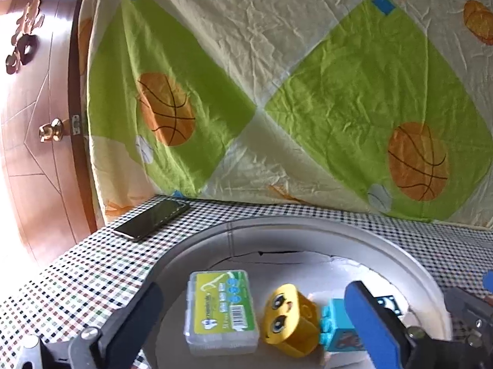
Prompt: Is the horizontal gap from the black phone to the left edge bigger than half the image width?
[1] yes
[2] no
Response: [2] no

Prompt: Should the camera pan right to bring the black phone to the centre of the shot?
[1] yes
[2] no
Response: [2] no

